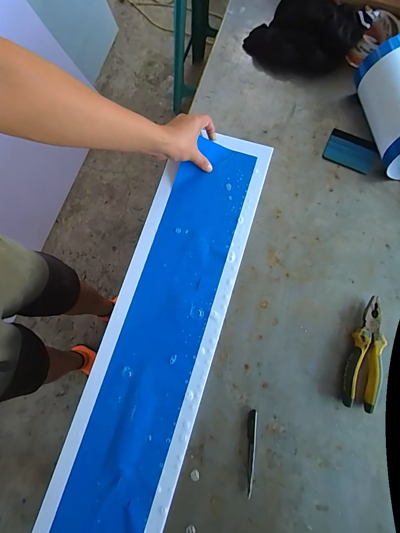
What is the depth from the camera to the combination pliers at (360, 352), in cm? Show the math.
Edge pixels: (379, 298), (363, 407)
Physical span parallel to the image plane: about 19.0 cm
Span in pixels = sqrt((379 - 363)^2 + (407 - 298)^2) = 110 px
Focal length: about 280 px
Distance from the camera = focal length * physical span / span in pixels = 280 * 19.0 / 110 = 48.4 cm
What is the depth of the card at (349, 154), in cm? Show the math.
Edge pixels: (327, 142), (375, 161)
Physical span parallel to the image plane: about 10.7 cm
Span in pixels = sqrt((375 - 327)^2 + (161 - 142)^2) = 52 px
Distance from the camera = focal length * physical span / span in pixels = 280 * 10.7 / 52 = 57.6 cm
